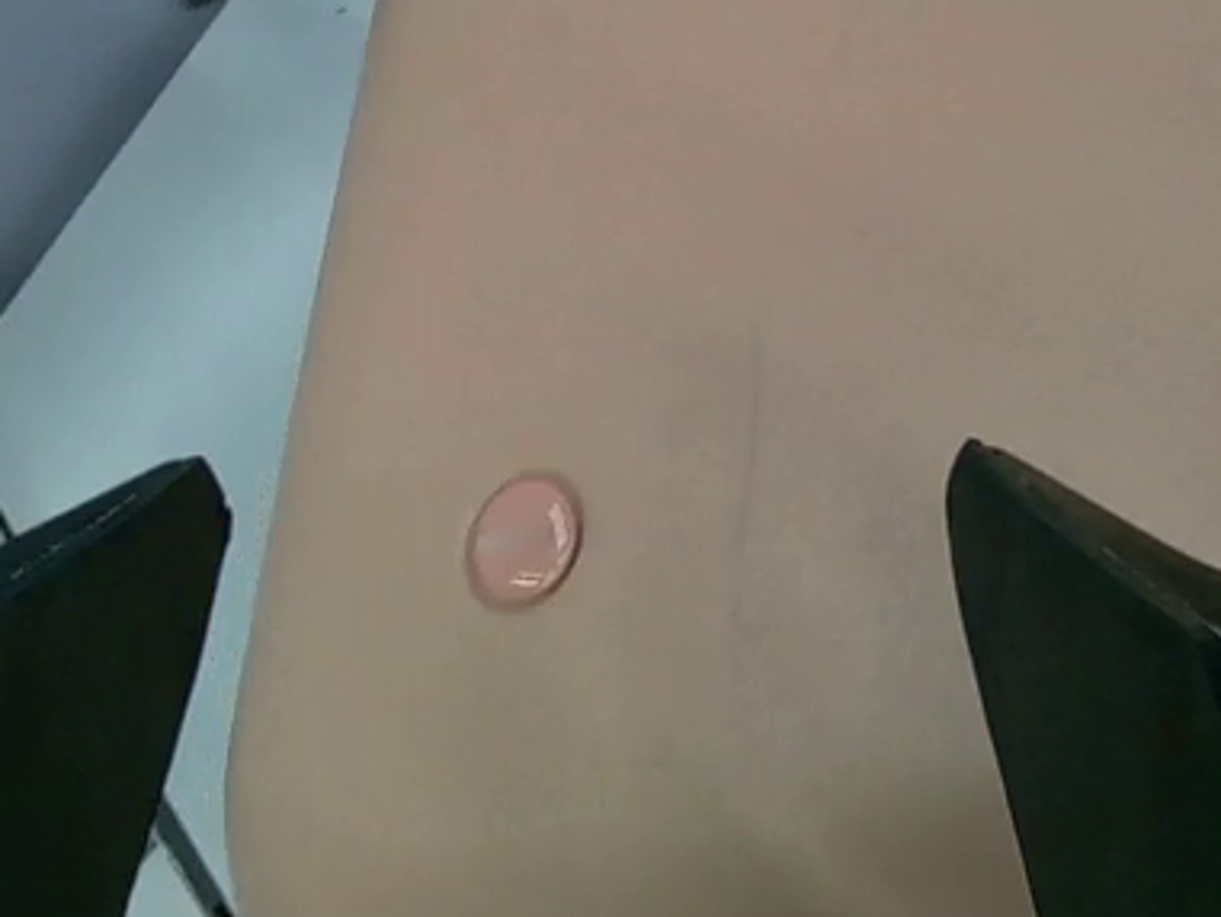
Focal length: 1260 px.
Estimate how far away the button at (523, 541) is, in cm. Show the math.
Physical span ≈ 2.7 cm
Endpoints: (523, 476), (523, 607)
Span in pixels = 607 - 476 = 131 px
Depth = focal length · physical span / span in pixels = 1260 · 2.7 / 131 = 26.0 cm
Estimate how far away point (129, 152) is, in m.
0.752
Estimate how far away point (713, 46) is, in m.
0.279
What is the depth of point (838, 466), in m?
0.223
